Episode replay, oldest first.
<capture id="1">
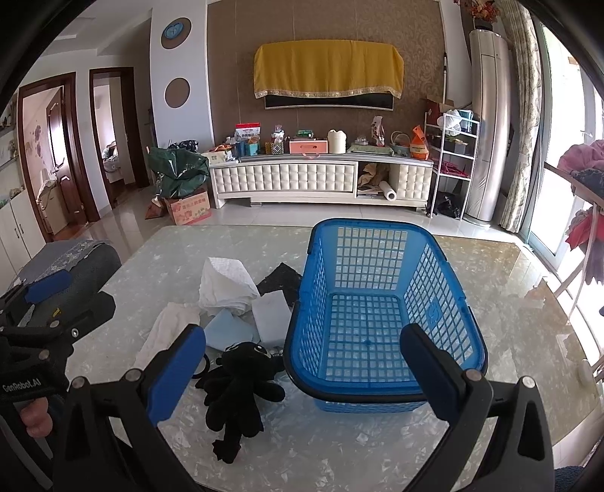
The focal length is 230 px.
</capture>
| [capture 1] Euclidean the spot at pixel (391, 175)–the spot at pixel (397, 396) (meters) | 1.83 |
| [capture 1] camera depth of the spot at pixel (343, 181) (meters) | 1.57 |
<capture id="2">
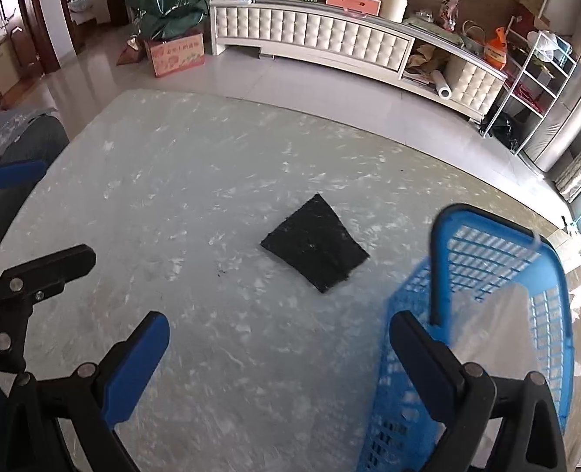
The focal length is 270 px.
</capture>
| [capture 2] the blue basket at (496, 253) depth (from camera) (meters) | 0.19 |
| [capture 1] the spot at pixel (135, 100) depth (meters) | 1.76 |
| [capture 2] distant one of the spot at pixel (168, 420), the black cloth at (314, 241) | black cloth at (314, 241) |
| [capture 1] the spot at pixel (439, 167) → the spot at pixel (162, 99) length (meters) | 2.46 |
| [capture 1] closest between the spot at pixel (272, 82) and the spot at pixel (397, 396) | spot at pixel (397, 396) |
